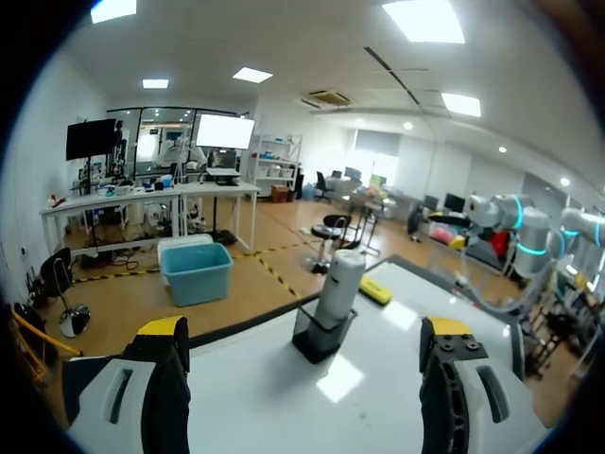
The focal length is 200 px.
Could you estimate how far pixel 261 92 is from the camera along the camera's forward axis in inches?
141.16

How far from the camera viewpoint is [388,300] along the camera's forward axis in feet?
1.560

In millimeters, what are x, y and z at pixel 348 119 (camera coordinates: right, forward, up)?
(1065, 4513, 2962)

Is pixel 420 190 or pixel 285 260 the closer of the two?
pixel 285 260

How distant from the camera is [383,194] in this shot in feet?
7.746

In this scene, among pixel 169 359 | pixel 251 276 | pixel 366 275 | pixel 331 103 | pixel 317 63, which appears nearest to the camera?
pixel 169 359

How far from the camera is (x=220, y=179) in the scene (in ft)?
6.494

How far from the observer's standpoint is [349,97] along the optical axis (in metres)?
3.341

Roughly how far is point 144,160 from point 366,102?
18.110ft

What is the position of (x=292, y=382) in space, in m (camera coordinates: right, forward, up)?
(-0.023, 0.254, -0.236)

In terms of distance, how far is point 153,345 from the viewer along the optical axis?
0.179ft

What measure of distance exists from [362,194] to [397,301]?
1.930 m

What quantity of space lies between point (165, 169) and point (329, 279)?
14.719ft

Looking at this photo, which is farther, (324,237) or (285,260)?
(285,260)

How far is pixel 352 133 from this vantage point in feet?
17.120

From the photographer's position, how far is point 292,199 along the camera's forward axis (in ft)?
15.786

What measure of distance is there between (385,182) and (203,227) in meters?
4.248

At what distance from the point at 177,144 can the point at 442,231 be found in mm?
3150

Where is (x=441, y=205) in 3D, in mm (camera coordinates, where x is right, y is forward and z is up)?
(3065, 3789, 643)

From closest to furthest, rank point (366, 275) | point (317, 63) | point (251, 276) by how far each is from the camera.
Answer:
point (366, 275) < point (251, 276) < point (317, 63)

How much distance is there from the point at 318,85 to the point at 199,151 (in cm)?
241.7

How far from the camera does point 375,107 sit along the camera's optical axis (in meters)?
3.546
